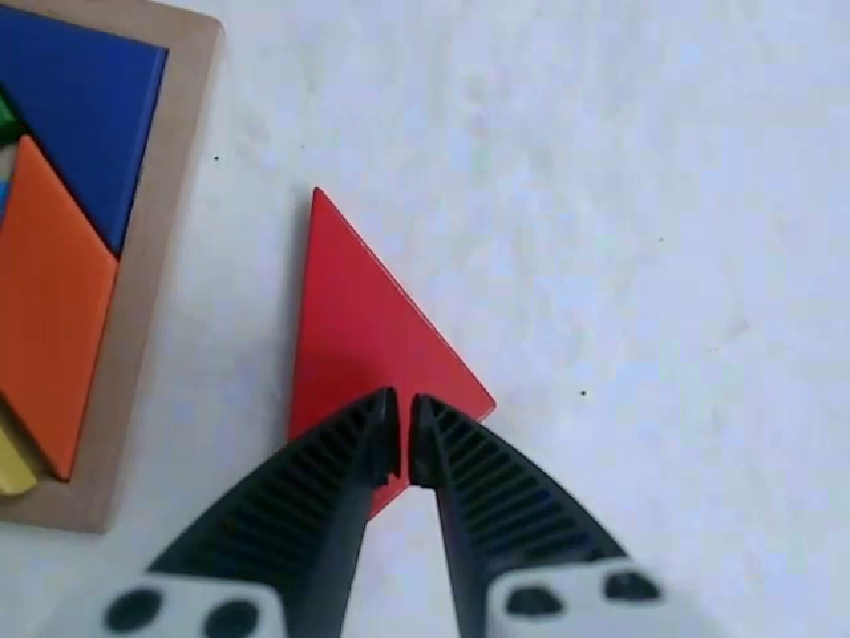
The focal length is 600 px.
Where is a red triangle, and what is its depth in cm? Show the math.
Position in the image: (360, 320)
Edges: (291, 396), (410, 299)
Apparent size = √((410 - 291)² + (396 - 299)²) = 154 px
True size ≈ 3.6 cm
Distance = focal length · true size / apparent size = 600 · 3.6 / 154 = 14.0 cm
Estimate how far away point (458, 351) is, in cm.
15.3
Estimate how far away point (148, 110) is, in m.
0.135
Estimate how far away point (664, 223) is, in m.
0.163
